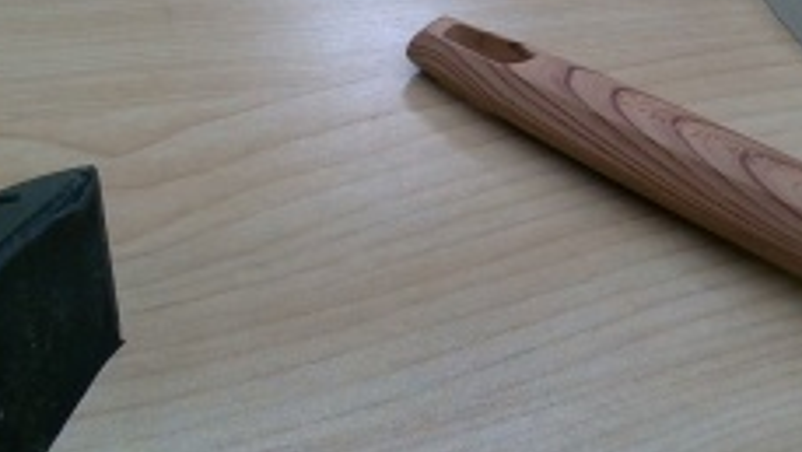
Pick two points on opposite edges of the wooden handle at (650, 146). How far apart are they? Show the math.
Real span ≈ 1.9 cm
Edge pixels: (630, 187), (670, 106)
Span in pixels = √((670 - 630)² + (187 - 106)²) = 90 px
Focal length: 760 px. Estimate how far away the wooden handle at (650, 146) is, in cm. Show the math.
Distance from the camera = focal length · real span / span in pixels = 760 · 1.9 / 90 = 16.0 cm
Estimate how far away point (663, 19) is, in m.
0.213
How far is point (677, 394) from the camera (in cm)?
13.2
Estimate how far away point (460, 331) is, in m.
0.138
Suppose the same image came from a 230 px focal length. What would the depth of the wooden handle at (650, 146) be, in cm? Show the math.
Distance from the camera = focal length · real span / span in pixels = 230 · 1.9 / 90 = 4.9 cm
